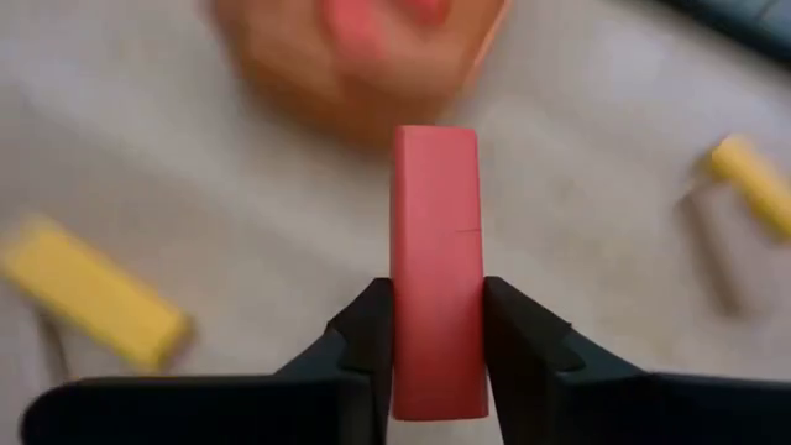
**Determine the displacement, expressed in the gripper frame, that brings the fingertips to the red block.**
0.2 cm to the left, 1.7 cm up, 0.7 cm back

